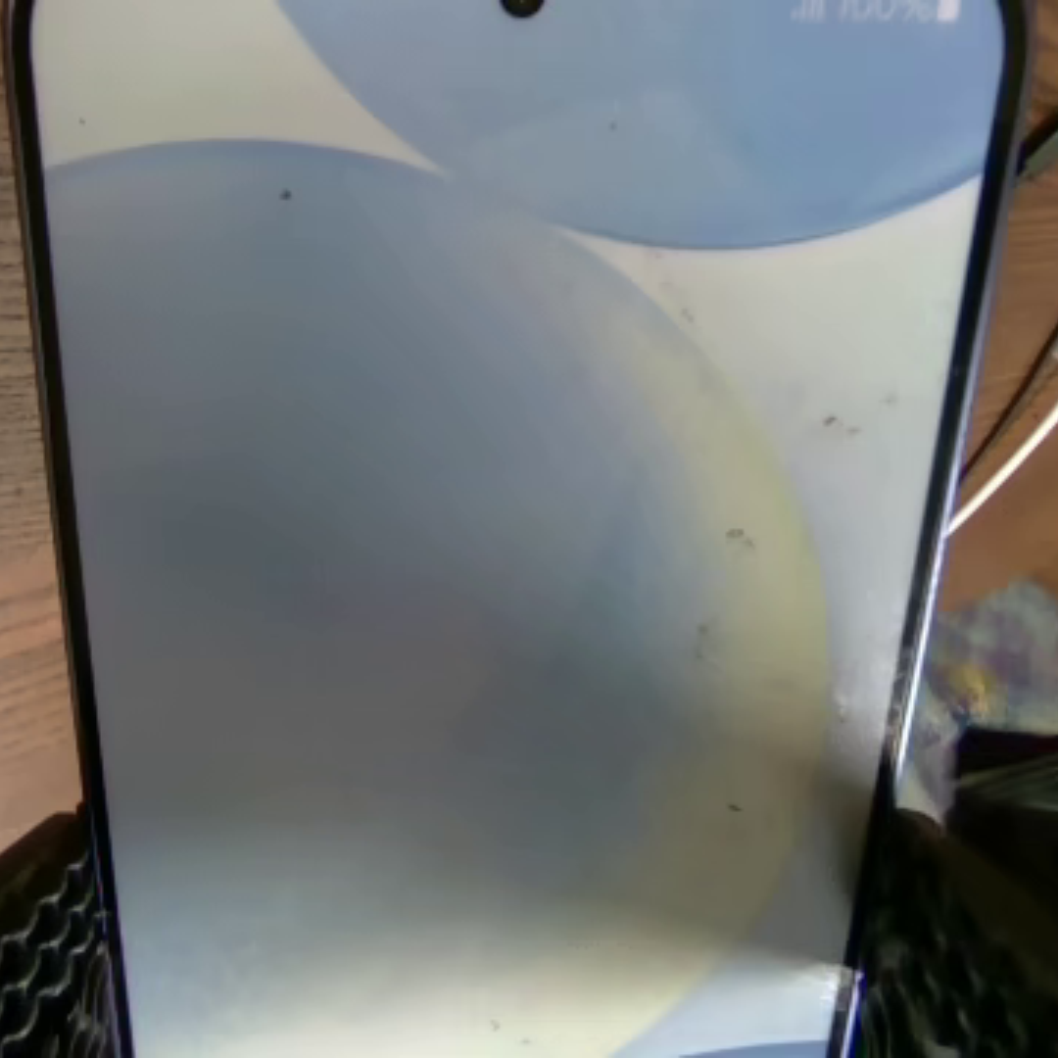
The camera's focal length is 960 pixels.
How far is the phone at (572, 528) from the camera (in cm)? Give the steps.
Physical size: about 7.5 cm
Edges: (57, 528), (938, 528)
Apparent size = 938 - 57 = 881 px
Distance = focal length * physical size / apparent size = 960 * 7.5 / 881 = 8.2 cm
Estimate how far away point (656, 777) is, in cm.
8.9
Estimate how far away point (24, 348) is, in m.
0.180
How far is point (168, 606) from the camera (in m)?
0.083
